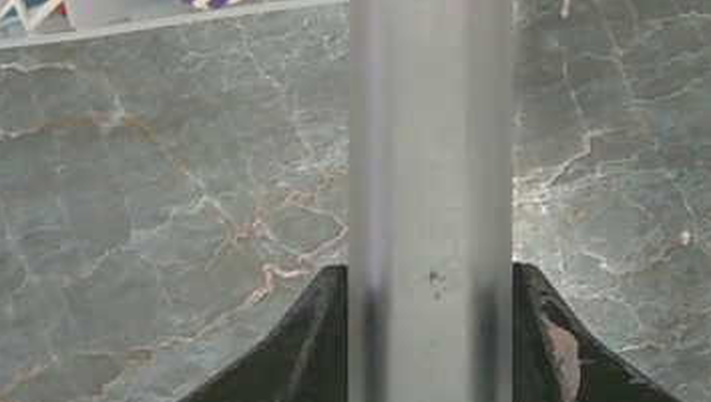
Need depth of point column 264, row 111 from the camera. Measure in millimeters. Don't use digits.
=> two hundred fifty-seven millimetres
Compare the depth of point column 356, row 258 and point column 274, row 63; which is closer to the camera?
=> point column 356, row 258
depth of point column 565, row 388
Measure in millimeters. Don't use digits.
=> ninety-one millimetres
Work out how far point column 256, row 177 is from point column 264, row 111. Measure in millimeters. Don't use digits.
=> twenty-one millimetres
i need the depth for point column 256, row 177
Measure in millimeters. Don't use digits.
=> two hundred sixty-five millimetres
